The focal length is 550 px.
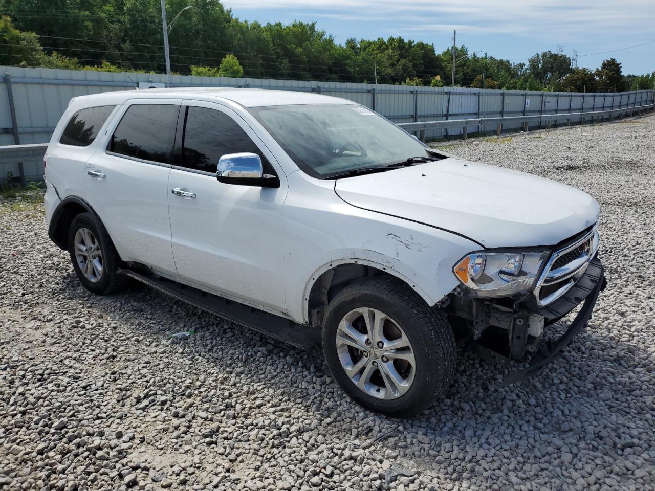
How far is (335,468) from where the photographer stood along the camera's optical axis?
9.93 feet

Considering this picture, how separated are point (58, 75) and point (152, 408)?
12481 mm

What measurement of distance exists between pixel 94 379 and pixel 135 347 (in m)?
0.54

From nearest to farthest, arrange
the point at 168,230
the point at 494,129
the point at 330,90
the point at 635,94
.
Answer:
the point at 168,230
the point at 330,90
the point at 494,129
the point at 635,94

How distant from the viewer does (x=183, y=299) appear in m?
4.57

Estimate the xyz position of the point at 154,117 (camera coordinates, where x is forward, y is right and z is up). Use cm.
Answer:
(469, -147, 109)

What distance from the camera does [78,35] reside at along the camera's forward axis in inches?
2547

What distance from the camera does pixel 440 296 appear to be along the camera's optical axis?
9.78 feet

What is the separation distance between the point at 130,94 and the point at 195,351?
2447 mm

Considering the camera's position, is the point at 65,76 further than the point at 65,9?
No

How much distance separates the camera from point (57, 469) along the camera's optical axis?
9.98ft

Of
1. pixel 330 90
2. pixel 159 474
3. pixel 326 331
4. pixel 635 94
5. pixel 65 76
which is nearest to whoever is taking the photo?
pixel 159 474

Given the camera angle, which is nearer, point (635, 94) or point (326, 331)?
point (326, 331)

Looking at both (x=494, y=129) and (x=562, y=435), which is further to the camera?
(x=494, y=129)

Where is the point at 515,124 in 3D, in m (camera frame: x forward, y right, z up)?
(30.31, 10.31, 6.65)

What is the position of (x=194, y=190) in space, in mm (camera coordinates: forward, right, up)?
(4176, -1009, 417)

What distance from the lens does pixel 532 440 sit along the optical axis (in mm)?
3211

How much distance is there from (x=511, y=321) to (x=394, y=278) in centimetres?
70

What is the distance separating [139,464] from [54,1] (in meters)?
73.3

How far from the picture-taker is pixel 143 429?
133 inches

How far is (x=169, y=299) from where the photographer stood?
5.49m

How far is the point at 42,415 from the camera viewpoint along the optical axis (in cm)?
350

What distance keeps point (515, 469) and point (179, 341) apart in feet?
9.08
